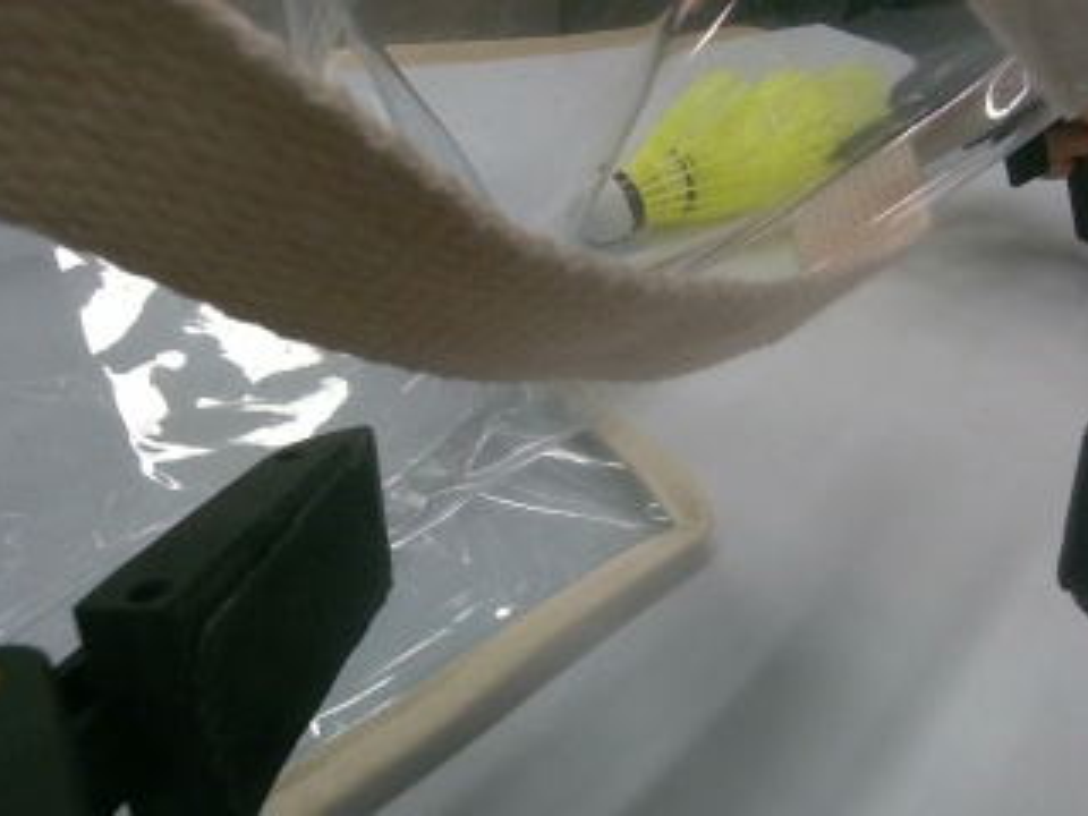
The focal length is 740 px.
* **larger camera distance the yellow shuttlecock or the beige strap at pixel (137,130):** the yellow shuttlecock
